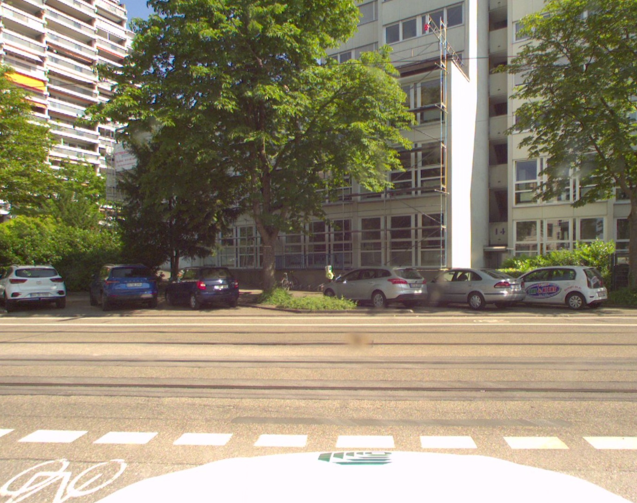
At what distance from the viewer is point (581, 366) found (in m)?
6.19

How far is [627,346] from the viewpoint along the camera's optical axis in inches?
297

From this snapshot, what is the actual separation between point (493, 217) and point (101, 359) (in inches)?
1198

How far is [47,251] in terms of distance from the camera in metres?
23.6

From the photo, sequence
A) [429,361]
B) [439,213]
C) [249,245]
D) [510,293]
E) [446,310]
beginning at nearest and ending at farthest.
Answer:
[429,361] → [510,293] → [446,310] → [439,213] → [249,245]

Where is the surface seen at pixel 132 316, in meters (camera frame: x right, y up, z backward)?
(-5.84, -2.07, -14.69)

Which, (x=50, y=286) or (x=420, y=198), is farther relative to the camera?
(x=420, y=198)

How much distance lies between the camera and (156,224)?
20593 millimetres

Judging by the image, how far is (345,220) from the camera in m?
26.5

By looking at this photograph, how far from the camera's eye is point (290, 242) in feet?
96.6

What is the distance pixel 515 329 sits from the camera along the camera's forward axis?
9750mm

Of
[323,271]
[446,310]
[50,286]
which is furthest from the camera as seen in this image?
[323,271]

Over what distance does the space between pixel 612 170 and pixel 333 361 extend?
14672 mm

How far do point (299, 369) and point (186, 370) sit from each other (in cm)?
159

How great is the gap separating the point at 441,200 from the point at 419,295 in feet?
31.0

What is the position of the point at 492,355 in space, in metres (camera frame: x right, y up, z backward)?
(2.82, -1.65, -6.99)

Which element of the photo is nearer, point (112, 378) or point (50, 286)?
point (112, 378)

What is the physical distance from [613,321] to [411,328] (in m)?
5.76

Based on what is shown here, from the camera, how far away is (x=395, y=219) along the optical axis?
24.7 metres

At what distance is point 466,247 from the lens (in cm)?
2484

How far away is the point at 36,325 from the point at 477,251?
22478mm

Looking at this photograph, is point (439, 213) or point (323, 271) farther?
point (323, 271)

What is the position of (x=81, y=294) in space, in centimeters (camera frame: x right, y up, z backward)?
(-1161, -217, -2308)
